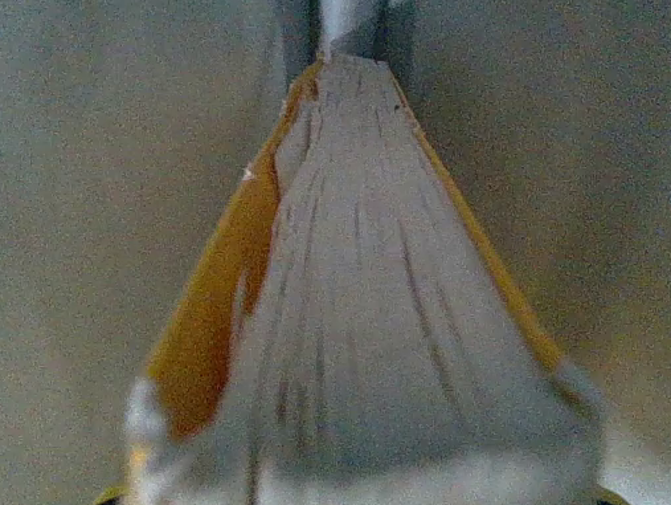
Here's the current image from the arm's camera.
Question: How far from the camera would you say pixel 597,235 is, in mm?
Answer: 187

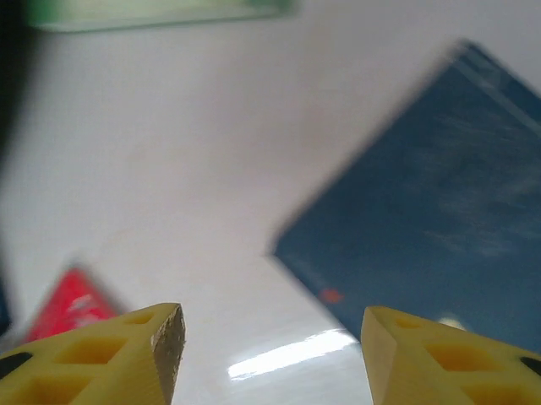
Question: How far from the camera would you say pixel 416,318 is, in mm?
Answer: 82

